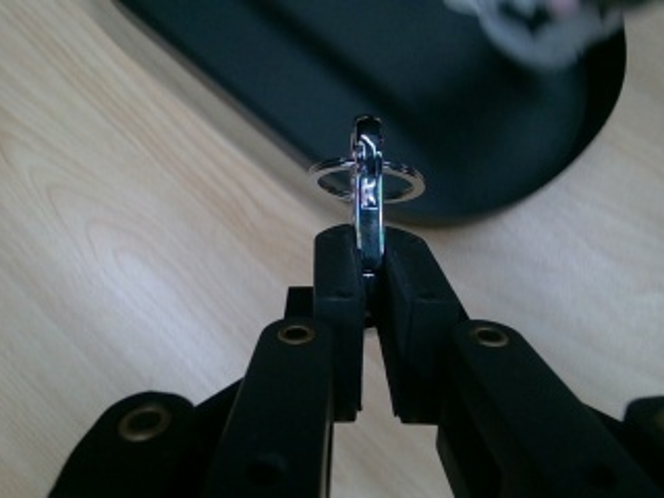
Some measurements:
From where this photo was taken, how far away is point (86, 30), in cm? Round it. 24 cm
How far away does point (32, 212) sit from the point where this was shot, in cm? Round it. 23 cm
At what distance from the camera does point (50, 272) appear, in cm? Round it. 22 cm
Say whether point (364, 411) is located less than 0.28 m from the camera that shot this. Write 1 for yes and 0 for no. 1
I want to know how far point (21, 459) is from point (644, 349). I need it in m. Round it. 0.29 m
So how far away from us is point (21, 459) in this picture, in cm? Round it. 21 cm
